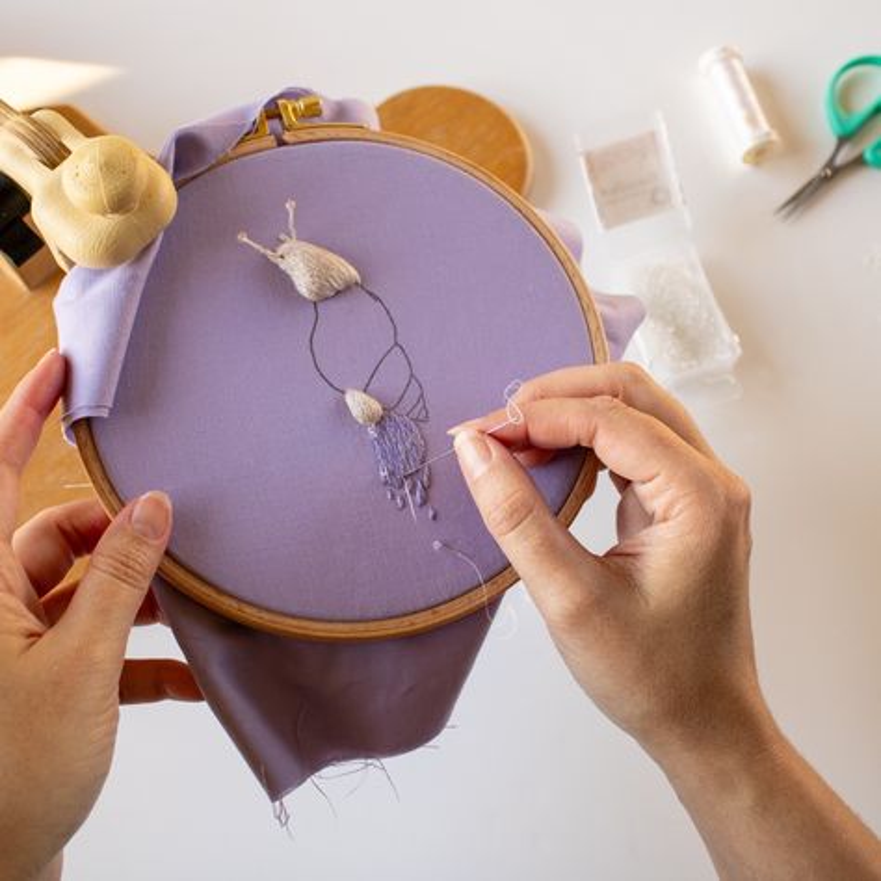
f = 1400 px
(1) Width of the spool of thread located at (738, 103) please. I need it in centimeters. Use a full sentence.
Solution: The physical width of the spool of thread located at (738, 103) comes out to 1.9 centimeters.
(2) What's the real length of the needle with thread located at (493, 430), longest dimension? I need it in centimeters. Use a full sentence.
Solution: The length of the needle with thread located at (493, 430) is about 5.3 centimeters.
(3) Find the true width of the wooden embroidery hoop. I need it in centimeters. Tell me briefly.
Solution: The width of the wooden embroidery hoop is 18.7 centimeters.
(4) Estimate the distance between the camera and the spool of thread located at (738, 103). I need it in centimeters. Use a full sentence.
Solution: The estimated depth of the spool of thread located at (738, 103) from the camera is 71.5 centimeters.
(5) In the real world, how long is the spool of thread located at (738, 103)? I need it in centimeters. Use a full sentence.
Solution: Lengthwise, the spool of thread located at (738, 103) comes in at around 6.1 centimeters.
(6) The purple fabric located at (268, 424): how wide? I need it in centimeters. Use a full sentence.
Solution: The purple fabric located at (268, 424) is approximately 25.6 centimeters in width.
